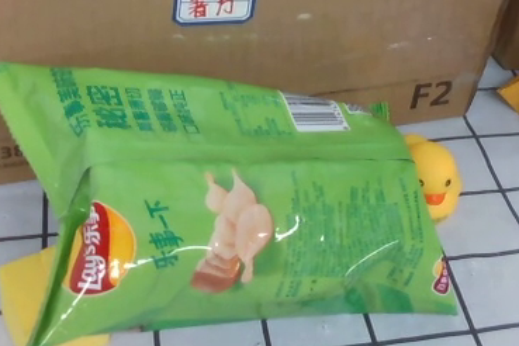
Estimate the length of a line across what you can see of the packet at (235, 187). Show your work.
Real size ~ 16.4 cm
Edges: (52, 204), (415, 171)
Apparent size = sqrt((415 - 52)**2 + (204 - 171)**2) = 364 px
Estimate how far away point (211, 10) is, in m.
0.396
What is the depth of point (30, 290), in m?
0.354
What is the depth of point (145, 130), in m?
0.354
